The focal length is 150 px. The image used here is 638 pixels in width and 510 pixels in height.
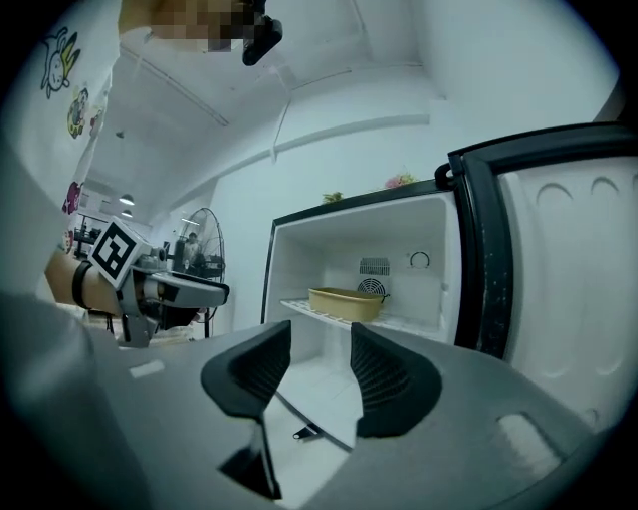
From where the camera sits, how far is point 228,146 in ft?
5.090

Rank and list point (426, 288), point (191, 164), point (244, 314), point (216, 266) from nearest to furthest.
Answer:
1. point (426, 288)
2. point (216, 266)
3. point (244, 314)
4. point (191, 164)

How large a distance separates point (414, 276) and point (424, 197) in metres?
0.230

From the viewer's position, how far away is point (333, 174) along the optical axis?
0.900 m

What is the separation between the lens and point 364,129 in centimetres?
85.1

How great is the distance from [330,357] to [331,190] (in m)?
0.863

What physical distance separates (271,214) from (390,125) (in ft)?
3.434

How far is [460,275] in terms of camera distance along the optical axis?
12.5 centimetres

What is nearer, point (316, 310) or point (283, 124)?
point (316, 310)

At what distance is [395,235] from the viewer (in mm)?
309

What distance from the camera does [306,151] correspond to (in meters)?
1.027

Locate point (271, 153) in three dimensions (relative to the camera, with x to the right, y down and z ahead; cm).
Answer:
(-41.9, -89.8, 115.3)

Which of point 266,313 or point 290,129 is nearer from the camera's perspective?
point 266,313

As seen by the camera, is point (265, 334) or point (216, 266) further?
point (216, 266)

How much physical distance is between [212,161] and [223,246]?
142.8 centimetres

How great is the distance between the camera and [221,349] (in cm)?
5.9

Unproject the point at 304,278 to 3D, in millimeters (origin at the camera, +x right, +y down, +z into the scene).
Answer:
(-42, 71, 453)

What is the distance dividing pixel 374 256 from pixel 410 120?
1.024 m

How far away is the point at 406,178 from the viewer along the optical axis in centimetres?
24.6

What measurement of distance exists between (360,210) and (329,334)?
16.20 inches

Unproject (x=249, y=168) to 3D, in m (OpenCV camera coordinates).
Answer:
(-0.708, -0.881, 1.337)

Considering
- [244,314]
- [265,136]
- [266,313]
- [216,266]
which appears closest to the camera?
[266,313]

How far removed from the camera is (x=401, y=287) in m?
0.345
